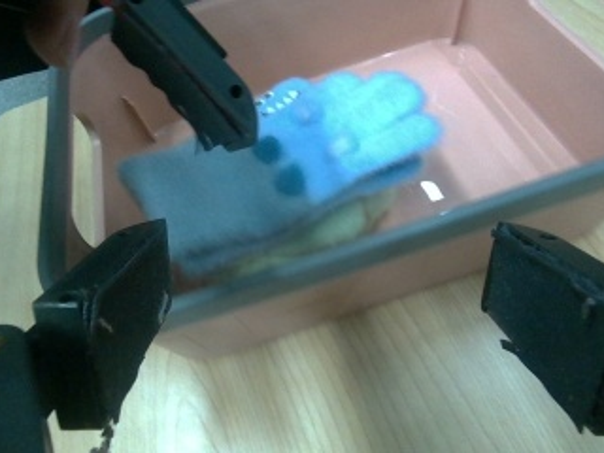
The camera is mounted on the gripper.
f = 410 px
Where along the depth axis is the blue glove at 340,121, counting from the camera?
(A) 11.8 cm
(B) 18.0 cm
B
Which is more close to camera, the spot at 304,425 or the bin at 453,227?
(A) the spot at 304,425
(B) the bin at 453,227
B
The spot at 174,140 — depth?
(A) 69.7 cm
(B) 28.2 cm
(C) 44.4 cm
B
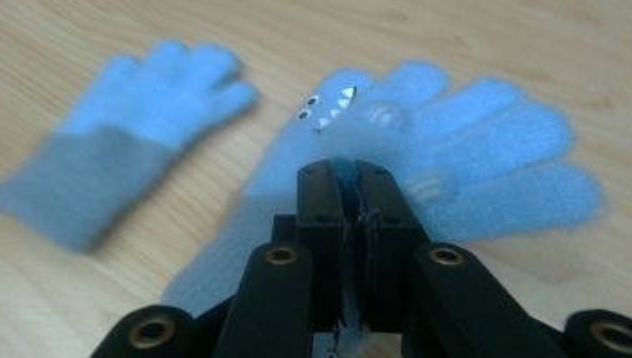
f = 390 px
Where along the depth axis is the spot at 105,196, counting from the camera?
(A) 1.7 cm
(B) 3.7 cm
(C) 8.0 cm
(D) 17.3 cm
D
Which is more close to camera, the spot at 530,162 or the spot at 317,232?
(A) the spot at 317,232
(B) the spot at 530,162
A
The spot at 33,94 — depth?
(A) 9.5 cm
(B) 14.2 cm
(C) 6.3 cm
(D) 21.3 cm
D
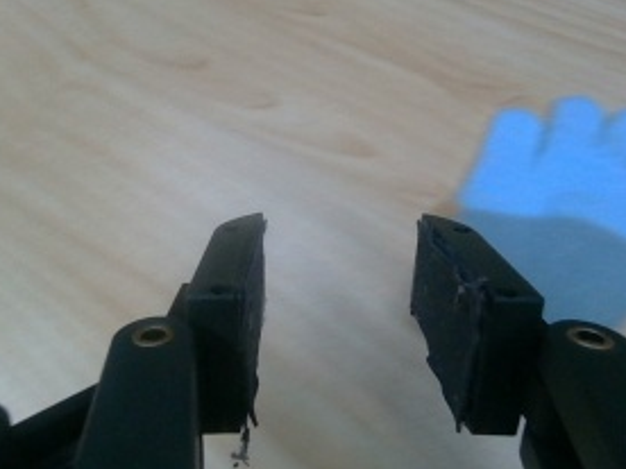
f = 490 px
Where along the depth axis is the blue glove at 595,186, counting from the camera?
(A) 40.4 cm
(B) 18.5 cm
B
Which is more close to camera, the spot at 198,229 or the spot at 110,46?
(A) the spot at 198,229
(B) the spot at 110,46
A
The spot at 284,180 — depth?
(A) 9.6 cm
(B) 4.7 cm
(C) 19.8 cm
C
